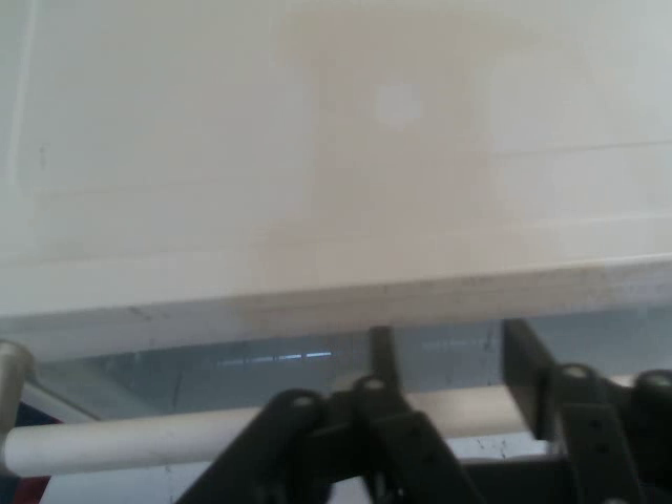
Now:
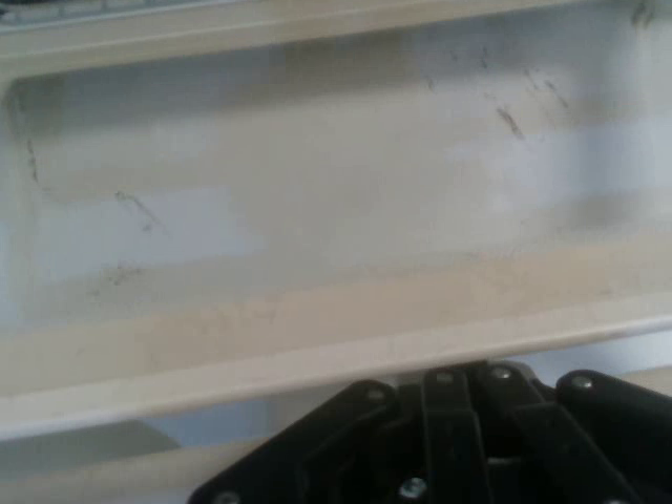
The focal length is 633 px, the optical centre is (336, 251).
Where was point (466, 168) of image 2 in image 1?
out of view
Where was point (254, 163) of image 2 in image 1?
out of view
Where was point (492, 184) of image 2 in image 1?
out of view
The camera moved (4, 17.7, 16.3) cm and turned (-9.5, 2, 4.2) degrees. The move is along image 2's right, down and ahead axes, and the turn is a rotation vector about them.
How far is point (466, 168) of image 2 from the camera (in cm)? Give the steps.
Match in image 1: out of view, so can't triangulate
Depth ≈ 34.7 cm
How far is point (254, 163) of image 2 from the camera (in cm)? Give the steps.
Match in image 1: out of view, so can't triangulate
Depth ≈ 34.9 cm
